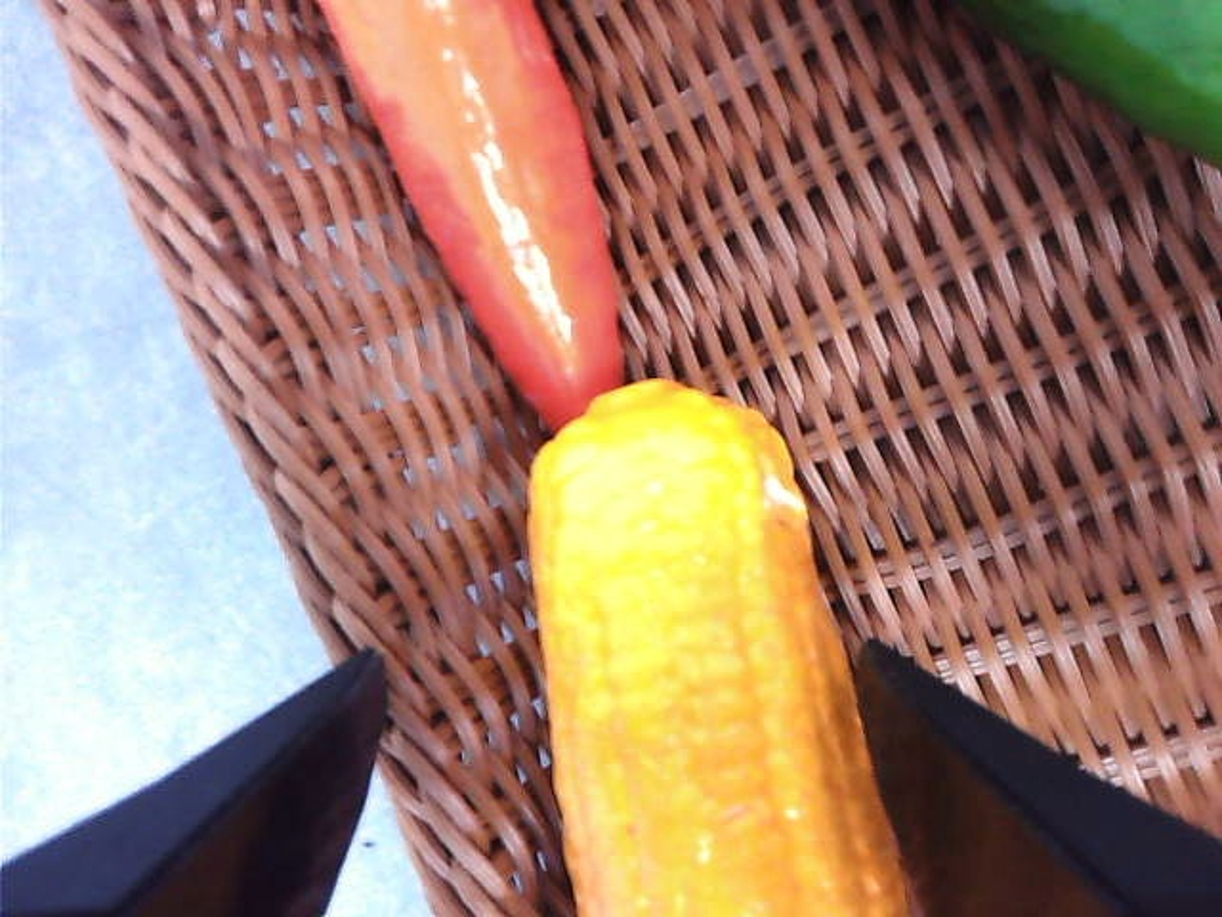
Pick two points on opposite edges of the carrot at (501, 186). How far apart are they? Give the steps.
Physical size ≈ 3.0 cm
Edges: (422, 220), (587, 151)
Size in pixels = √((587 − 422)² + (220 − 151)²) = 179 px
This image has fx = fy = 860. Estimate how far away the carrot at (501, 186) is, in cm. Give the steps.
Depth = focal length × physical size / size in pixels = 860 × 3.0 / 179 = 14.4 cm
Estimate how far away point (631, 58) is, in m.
0.16
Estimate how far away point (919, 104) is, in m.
0.14
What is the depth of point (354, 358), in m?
0.14
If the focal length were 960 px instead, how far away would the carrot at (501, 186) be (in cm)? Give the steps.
Depth = focal length × physical size / size in pixels = 960 × 3.0 / 179 = 16.1 cm
